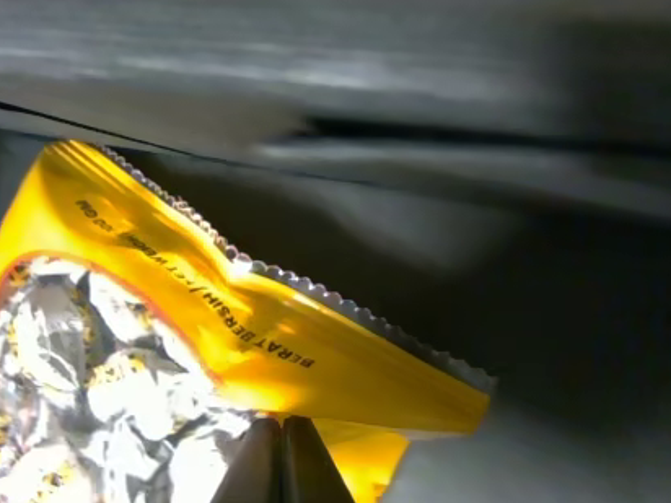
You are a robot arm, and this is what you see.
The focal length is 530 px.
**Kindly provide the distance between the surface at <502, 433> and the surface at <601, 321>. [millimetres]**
approx. 31 millimetres

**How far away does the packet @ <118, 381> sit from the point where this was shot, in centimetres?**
approx. 12.0 centimetres

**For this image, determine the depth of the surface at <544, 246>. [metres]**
approx. 0.114 metres

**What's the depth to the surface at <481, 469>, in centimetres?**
approx. 11.8 centimetres

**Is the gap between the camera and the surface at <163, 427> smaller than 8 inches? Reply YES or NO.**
YES

